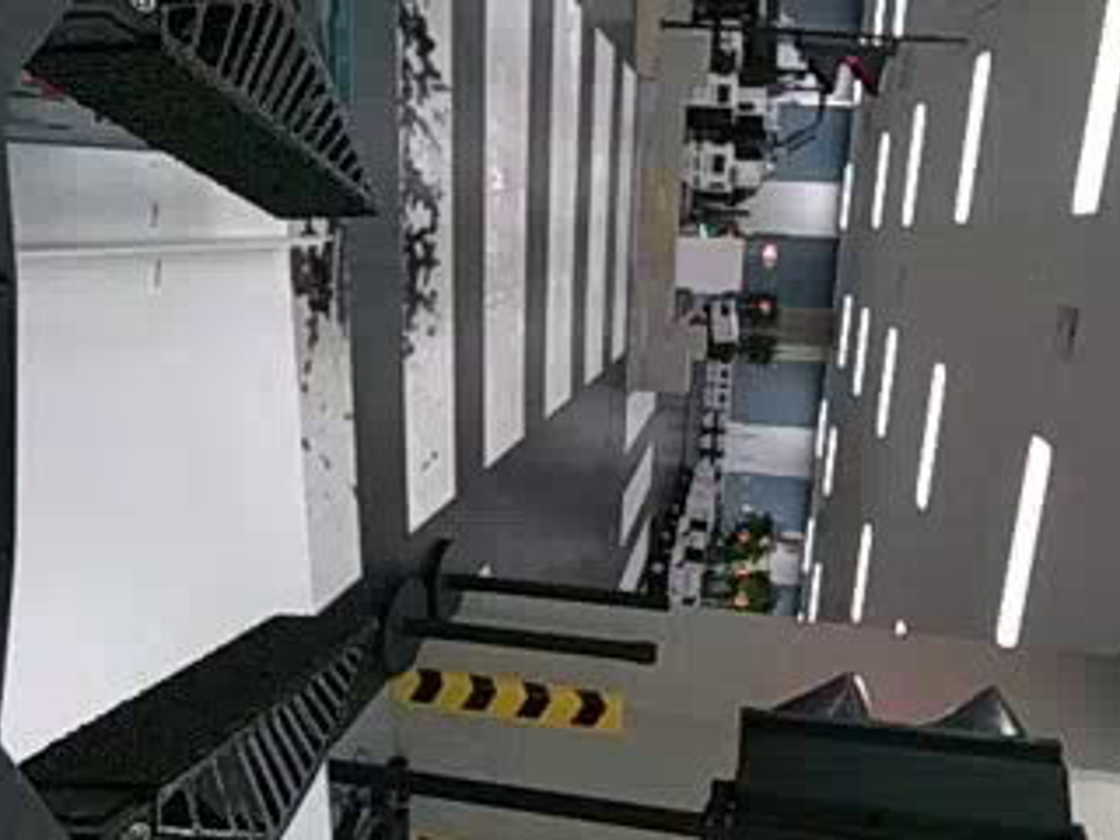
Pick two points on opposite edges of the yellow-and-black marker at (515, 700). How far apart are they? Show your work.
Real size ≈ 77.1 cm
Edges: (397, 683), (619, 715)
Size in pixels = √((619 − 397)² + (715 − 683)²) = 224 px
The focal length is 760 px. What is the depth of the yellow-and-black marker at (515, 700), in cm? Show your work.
Distance from the camera = focal length × real size ÷ size in pixels = 760 × 77.1 ÷ 224 = 261.6 cm
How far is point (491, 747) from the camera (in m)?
2.60
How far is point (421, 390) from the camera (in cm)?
262.4
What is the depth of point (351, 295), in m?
2.13
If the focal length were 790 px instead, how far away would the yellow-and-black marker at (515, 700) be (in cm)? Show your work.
Distance from the camera = focal length × real size ÷ size in pixels = 790 × 77.1 ÷ 224 = 271.9 cm
